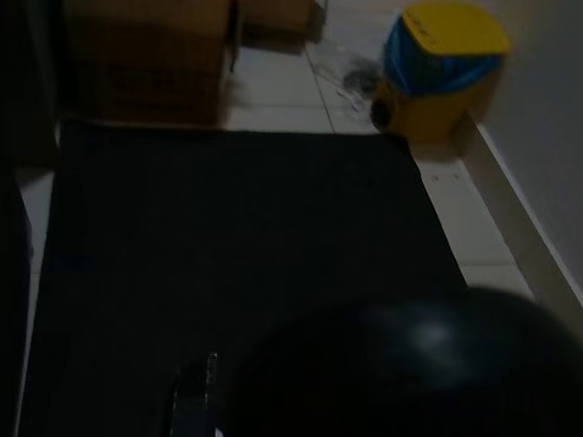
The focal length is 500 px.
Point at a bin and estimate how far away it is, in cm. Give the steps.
Position in the image: (444, 45)
Endpoints: (388, 40), (474, 98)
Size in pixels = √((474 - 388)² + (98 - 40)²) = 104 px
Actual size ≈ 24.5 cm
Depth = focal length × actual size / size in pixels = 500 × 24.5 / 104 = 117.8 cm
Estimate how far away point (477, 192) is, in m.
1.20
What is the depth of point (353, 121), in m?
1.30
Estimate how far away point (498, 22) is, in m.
1.12
